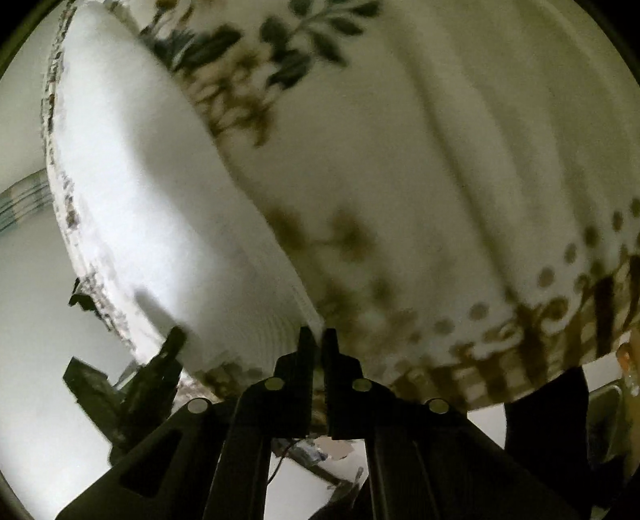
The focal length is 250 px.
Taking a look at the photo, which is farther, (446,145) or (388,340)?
(388,340)

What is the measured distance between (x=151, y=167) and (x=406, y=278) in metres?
0.15

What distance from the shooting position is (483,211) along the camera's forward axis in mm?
67

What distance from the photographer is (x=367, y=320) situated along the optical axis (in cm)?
10.7

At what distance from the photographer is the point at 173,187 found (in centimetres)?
11.6

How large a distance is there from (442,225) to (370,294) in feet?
0.13

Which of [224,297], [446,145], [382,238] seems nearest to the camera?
[446,145]

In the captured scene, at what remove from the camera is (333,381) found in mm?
78

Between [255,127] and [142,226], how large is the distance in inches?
4.80

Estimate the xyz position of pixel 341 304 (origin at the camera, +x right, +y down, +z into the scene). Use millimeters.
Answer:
(9, 19, 108)

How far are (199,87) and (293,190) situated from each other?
0.230 ft

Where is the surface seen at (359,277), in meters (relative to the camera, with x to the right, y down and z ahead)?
(0.016, 0.007, 0.099)

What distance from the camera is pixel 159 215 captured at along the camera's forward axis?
0.13 meters

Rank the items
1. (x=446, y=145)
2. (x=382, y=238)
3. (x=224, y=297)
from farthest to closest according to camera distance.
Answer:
(x=224, y=297) → (x=382, y=238) → (x=446, y=145)

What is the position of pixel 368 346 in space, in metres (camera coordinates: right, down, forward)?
(0.024, 0.042, 0.113)

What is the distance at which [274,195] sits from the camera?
3.78 inches

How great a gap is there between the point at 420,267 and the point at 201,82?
123mm

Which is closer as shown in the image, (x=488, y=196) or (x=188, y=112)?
(x=488, y=196)

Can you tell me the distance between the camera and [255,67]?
0.07 metres

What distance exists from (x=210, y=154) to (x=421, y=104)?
89 mm

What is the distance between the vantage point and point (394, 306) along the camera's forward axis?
9.8cm

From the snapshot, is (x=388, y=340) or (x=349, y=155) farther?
(x=388, y=340)

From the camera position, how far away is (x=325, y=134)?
0.08m
